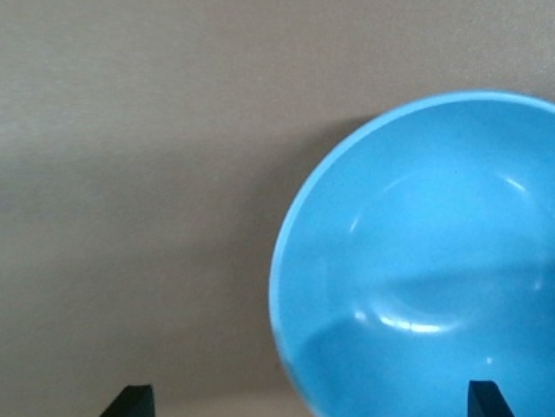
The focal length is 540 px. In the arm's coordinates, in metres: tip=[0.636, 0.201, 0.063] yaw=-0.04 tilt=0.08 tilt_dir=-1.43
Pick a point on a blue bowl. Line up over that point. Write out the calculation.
Blue bowl: at (476, 237)
Going straight down, the gripper lands at: (317, 349)
Offset right in the image ≈ 0.066 m
Offset up in the image ≈ 0.032 m
Image right, in the arm's axes = (cos(yaw), sin(yaw)) = (cos(-0.04), sin(-0.04)) = (0.999, -0.040)
Image up, in the arm's axes = (-sin(yaw), cos(yaw)) = (0.040, 0.999)
Move = offset right × image right + offset up × image up = 0.066 × (0.999, -0.040) + 0.032 × (0.040, 0.999) = (0.067, 0.029) m
Goal = tip + move = (0.636, 0.201) + (0.067, 0.029) = (0.703, 0.230) m
Length of the move = √(0.067² + 0.029²) = 0.073 m
Lined up to begin with (within 0.02 m)? 0.073 ≥ 0.02, so no
